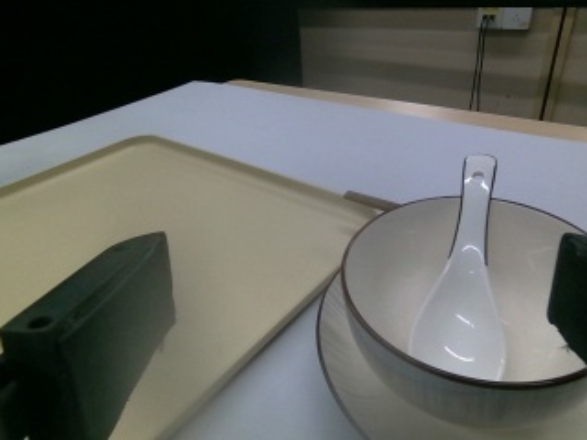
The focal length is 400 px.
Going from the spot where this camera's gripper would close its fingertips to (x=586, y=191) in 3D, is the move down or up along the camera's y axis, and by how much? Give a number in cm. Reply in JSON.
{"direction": "up", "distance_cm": 3.1}

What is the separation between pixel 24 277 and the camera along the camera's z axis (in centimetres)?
32.2

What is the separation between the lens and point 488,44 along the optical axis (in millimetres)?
1384

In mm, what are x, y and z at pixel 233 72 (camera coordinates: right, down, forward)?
(-206, -518, 1416)

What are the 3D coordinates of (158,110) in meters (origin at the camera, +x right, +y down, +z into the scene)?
(-0.216, -0.177, 0.663)

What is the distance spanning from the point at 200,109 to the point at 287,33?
1123mm

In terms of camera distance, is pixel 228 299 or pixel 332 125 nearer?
pixel 228 299

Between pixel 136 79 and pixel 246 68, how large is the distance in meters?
0.45

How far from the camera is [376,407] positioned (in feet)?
0.56

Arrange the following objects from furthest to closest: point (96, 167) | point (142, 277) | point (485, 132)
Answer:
1. point (96, 167)
2. point (485, 132)
3. point (142, 277)

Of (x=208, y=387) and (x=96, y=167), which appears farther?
(x=96, y=167)

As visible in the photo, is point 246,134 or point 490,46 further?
point 490,46

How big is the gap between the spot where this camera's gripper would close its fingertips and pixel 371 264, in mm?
84

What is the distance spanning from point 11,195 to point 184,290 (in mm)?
291

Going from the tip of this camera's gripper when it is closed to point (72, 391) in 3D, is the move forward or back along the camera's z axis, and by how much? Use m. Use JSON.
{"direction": "back", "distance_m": 0.050}

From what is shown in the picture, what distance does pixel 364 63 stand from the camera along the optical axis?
5.837 ft

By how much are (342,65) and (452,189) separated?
5.509ft

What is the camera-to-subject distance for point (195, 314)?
0.862ft

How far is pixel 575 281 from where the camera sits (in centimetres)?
7.3

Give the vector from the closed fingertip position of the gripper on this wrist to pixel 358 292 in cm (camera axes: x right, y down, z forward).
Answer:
(1.1, 2.5, 6.3)

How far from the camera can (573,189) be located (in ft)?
1.06

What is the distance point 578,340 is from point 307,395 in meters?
0.16

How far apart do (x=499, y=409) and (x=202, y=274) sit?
21.6cm

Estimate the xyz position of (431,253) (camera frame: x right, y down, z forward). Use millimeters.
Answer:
(73, 18, 206)

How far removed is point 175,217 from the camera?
0.37 m

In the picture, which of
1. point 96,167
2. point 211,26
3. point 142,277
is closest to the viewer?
point 142,277

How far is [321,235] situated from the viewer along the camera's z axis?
1.029 ft
